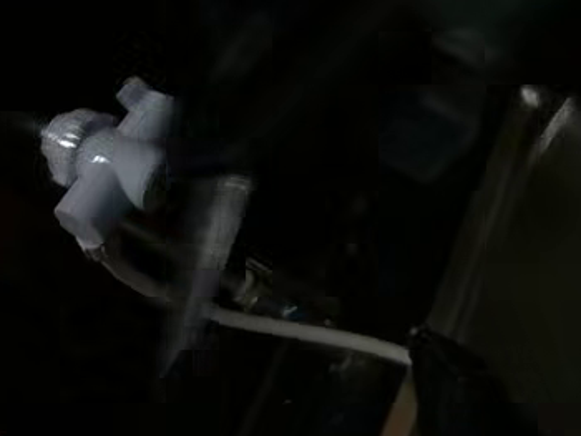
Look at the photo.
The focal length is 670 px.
the spot at pixel (439, 113) z-depth:
0.597 m
farther one between the spot at pixel (568, 146) and the spot at pixel (455, 400):
the spot at pixel (568, 146)
depth margin the spot at pixel (528, 204) over the spot at pixel (457, 395):
0.443 m
distance camera to the spot at pixel (563, 169):
0.533 m
depth of the spot at pixel (268, 330):
0.445 m
Distance (the spot at pixel (528, 204), the spot at pixel (455, 400)):
0.475 m
